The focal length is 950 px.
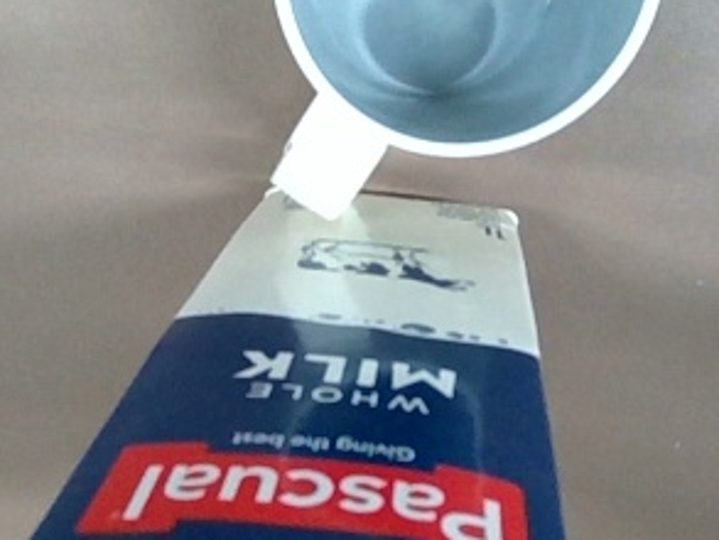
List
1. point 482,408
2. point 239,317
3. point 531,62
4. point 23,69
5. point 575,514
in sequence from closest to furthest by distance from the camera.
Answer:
point 482,408 → point 239,317 → point 531,62 → point 23,69 → point 575,514

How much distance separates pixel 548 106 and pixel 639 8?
28 mm

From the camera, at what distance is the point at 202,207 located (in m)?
0.302

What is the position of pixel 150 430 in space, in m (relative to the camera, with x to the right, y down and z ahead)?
(-0.029, 0.022, 0.133)

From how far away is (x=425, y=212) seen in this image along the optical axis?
238 millimetres

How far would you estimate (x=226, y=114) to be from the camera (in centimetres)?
29.5

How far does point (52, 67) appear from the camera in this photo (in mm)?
291

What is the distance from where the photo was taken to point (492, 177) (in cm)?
30.0

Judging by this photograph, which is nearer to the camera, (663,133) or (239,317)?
(239,317)

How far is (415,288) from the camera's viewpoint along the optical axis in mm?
187

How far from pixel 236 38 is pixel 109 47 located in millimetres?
39

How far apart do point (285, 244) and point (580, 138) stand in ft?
0.425

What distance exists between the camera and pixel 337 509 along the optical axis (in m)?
0.118

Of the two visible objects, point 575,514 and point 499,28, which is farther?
point 575,514

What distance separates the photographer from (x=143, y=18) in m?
0.288

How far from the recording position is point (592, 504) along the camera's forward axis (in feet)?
1.080

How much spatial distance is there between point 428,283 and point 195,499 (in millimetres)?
84

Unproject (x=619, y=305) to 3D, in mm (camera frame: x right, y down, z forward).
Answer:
(85, 12, 311)

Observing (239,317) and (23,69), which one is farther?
(23,69)

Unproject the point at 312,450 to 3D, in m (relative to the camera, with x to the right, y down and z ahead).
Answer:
(-0.006, 0.025, 0.130)

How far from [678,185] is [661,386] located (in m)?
0.068

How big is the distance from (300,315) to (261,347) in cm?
1.4

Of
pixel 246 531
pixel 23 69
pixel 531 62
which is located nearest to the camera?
pixel 246 531
